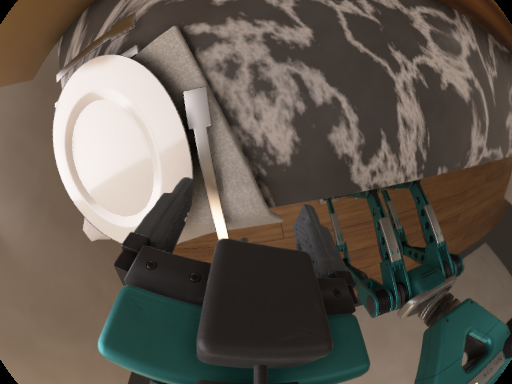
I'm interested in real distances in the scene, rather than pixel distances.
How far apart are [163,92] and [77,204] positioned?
0.27 meters

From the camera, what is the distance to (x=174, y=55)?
0.14 m

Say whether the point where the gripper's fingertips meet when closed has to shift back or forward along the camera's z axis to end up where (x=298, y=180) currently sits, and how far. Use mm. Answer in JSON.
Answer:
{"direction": "forward", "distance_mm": 45}

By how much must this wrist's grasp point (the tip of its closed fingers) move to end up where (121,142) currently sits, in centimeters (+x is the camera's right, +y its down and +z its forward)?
(-15.3, -7.1, 1.7)

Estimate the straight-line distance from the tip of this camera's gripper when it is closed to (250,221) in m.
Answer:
0.09

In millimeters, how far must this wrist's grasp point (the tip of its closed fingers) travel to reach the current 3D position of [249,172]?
47

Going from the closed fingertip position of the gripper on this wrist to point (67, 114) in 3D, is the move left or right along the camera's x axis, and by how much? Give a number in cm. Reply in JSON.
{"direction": "left", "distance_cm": 25.8}

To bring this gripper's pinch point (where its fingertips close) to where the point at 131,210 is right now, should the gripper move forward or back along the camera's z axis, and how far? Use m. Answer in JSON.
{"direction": "forward", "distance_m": 0.065}

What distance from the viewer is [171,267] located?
0.201ft

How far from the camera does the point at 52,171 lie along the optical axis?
2.069ft

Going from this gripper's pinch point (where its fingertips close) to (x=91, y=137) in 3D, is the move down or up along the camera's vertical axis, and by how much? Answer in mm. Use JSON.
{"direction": "up", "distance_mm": 85}

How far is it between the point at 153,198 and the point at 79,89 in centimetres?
18.5

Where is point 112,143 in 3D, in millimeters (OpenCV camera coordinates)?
(-178, -60, 175)

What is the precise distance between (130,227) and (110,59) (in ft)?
0.75

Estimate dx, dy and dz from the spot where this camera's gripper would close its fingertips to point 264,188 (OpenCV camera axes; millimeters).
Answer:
(18, -15, 52)

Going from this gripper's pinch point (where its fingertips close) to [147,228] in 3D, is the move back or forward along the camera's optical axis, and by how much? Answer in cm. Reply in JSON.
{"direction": "back", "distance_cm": 7.3}

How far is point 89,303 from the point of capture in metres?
0.70

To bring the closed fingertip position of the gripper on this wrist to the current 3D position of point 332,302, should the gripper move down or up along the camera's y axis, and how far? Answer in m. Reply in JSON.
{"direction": "down", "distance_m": 0.035}

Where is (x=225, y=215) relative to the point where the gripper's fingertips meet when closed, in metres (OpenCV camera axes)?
(-0.028, 0.017, 0.059)

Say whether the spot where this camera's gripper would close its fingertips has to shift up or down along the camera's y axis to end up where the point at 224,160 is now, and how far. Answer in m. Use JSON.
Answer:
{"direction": "up", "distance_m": 0.044}
